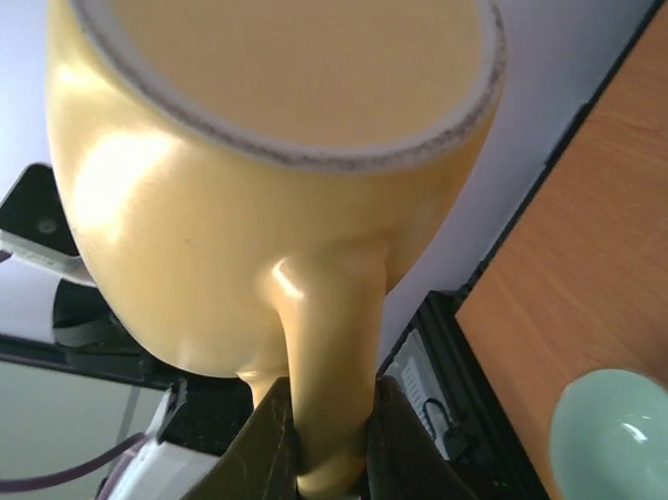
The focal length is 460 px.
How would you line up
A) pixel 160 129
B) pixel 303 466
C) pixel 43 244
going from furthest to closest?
pixel 43 244, pixel 303 466, pixel 160 129

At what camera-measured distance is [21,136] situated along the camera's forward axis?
0.527 meters

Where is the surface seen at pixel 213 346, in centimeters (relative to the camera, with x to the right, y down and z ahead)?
(-2.6, 2.1, 9.9)

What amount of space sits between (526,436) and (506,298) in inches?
6.23

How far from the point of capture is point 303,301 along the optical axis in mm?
71

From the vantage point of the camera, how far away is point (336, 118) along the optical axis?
0.215ft

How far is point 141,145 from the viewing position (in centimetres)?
6.3

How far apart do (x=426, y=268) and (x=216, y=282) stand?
650mm

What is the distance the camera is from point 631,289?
1.339 feet

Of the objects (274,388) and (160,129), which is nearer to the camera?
(160,129)

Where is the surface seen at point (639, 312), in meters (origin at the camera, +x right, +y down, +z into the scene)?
(0.264, 0.054, 0.395)

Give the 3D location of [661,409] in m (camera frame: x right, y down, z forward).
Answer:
(0.228, 0.111, 0.321)

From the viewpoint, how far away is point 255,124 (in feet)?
0.201

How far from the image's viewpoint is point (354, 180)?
0.065 metres

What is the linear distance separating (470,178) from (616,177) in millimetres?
202

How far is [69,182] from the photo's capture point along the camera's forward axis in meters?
0.080

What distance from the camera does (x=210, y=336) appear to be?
9.5 centimetres

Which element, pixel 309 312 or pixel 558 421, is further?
pixel 558 421

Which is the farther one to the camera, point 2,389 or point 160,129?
point 2,389

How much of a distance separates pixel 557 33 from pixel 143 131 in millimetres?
608

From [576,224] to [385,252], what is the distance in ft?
1.584

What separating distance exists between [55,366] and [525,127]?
784 mm

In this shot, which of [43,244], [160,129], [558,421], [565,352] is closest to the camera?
[160,129]
